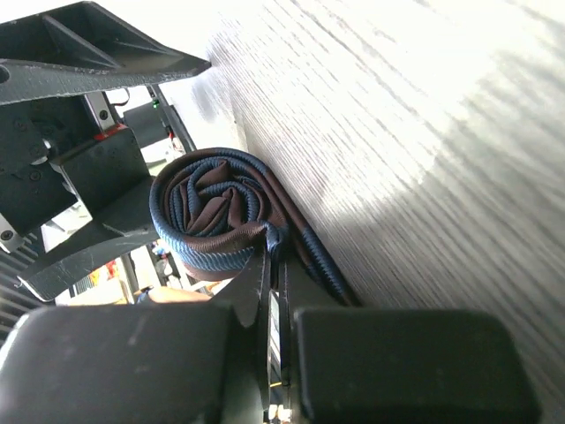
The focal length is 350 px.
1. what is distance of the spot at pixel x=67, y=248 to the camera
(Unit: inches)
7.8
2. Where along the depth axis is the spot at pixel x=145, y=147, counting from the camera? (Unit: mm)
543
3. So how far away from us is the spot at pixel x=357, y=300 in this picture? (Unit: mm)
111
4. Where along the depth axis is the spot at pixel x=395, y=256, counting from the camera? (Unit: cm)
7.5
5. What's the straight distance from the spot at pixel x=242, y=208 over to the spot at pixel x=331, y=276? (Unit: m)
0.044
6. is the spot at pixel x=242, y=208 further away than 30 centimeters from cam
No.
